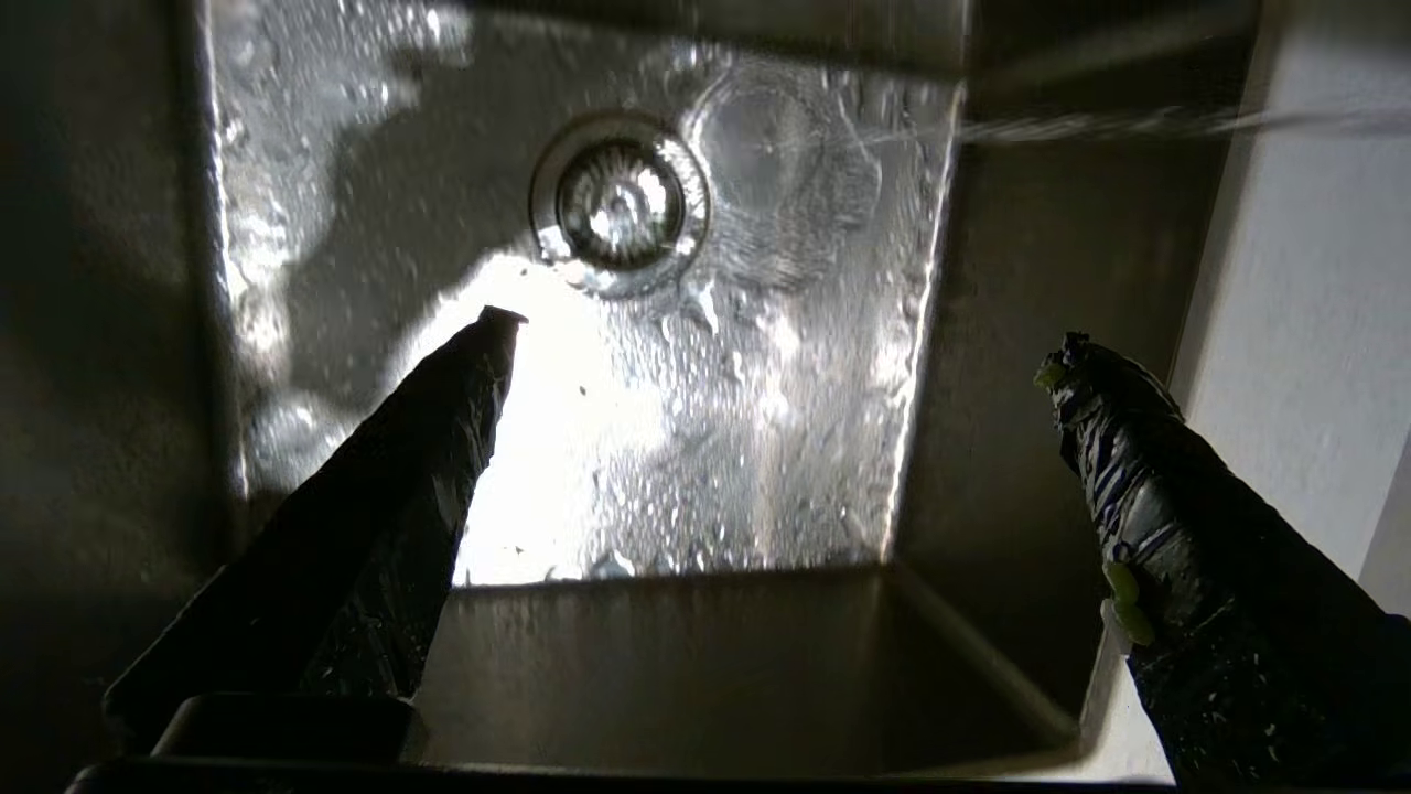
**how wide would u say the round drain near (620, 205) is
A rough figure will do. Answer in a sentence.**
To fit around the round drain near (620, 205), the fingers should spread 12 cm.

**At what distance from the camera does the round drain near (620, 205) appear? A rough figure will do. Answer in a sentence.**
The camera is separated from the round drain near (620, 205) by 49 cm.

